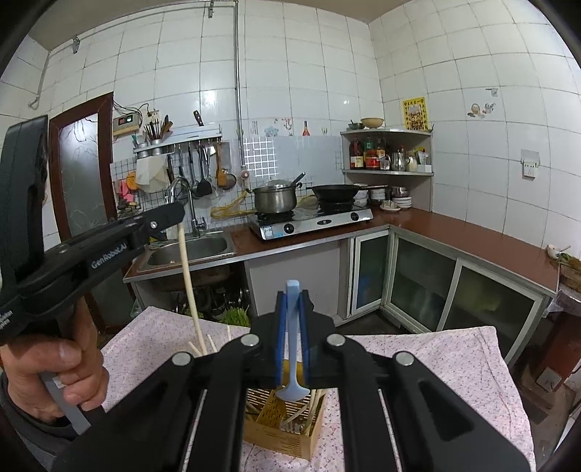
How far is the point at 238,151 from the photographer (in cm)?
143.4

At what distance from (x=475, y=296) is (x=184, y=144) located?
1894 mm

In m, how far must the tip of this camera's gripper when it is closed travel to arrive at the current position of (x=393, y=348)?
0.447

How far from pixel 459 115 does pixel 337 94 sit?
1.020 m

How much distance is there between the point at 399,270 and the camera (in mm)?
1370

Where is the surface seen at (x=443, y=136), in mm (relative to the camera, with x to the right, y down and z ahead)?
(1168, -779, 1278)

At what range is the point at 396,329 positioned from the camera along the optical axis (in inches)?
54.79

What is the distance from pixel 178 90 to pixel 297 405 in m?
1.738

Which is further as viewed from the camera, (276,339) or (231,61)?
(231,61)

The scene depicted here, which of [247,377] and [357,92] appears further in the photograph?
[357,92]

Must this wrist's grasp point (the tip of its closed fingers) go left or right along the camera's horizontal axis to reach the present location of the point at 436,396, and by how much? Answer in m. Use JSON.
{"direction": "right", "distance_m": 0.045}

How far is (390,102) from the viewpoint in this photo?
1.662m

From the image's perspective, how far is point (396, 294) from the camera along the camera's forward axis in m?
1.426

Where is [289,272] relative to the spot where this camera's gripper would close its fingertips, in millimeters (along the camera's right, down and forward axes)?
(-10, 147, 1093)

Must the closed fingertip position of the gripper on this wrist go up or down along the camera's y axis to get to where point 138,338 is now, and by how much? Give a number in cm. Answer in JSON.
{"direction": "down", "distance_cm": 24.8}

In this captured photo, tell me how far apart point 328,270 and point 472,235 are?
0.955 m

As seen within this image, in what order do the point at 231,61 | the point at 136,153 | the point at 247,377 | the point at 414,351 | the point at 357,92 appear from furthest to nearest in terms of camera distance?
the point at 357,92 → the point at 231,61 → the point at 136,153 → the point at 414,351 → the point at 247,377

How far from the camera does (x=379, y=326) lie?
1462mm

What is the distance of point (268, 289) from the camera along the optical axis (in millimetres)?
1179

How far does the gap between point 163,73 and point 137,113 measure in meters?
0.345

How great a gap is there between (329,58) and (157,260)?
2022 millimetres

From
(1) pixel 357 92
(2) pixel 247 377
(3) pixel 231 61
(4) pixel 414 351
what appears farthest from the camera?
(1) pixel 357 92

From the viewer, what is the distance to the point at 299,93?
1467 mm

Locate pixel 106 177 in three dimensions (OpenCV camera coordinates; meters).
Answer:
(-1.288, -0.426, 1.119)

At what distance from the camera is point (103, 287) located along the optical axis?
4.348 ft

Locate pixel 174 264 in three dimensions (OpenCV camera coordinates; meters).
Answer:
(-0.557, 0.123, 0.960)

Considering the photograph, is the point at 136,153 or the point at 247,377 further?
the point at 136,153
